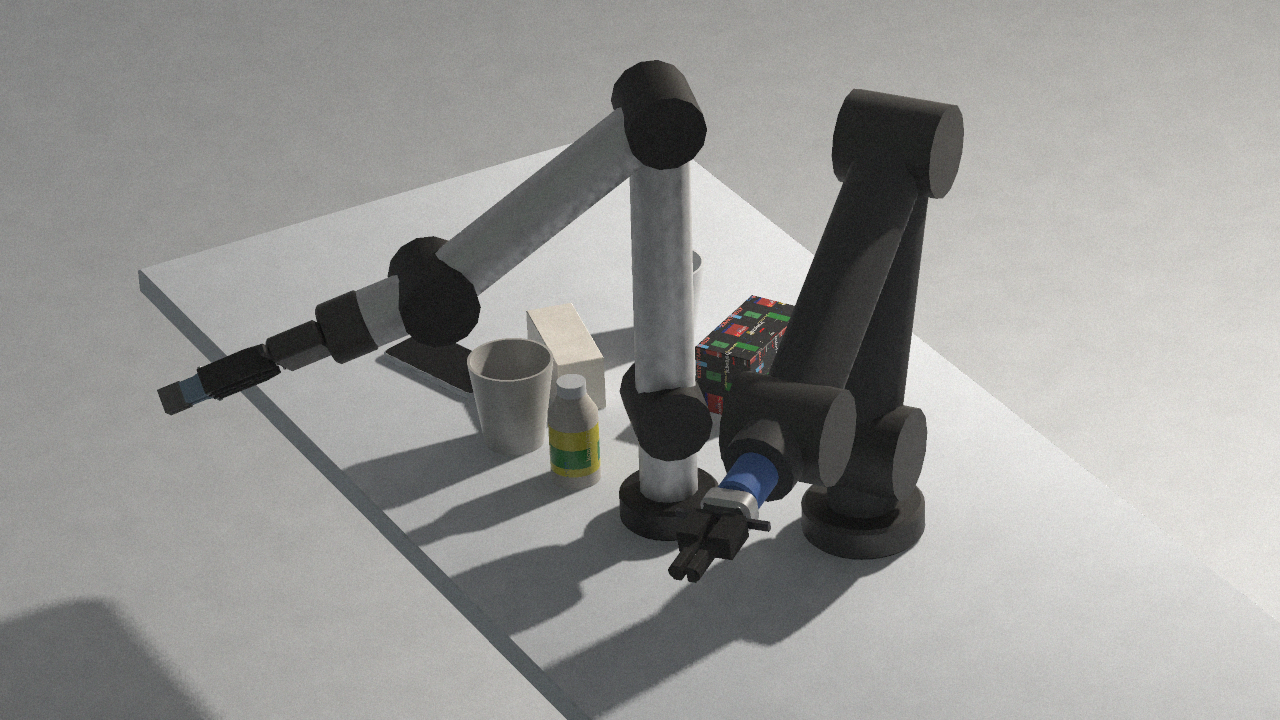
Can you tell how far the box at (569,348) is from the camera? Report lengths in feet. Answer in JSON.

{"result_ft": 16.9}

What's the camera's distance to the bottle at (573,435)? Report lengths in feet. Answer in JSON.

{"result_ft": 16.4}

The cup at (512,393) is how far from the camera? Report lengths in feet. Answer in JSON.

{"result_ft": 16.6}

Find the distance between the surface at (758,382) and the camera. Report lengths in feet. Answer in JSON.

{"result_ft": 15.3}

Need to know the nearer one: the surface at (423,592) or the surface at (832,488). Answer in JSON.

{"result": "surface at (832,488)"}

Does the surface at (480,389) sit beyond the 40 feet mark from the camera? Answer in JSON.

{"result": false}

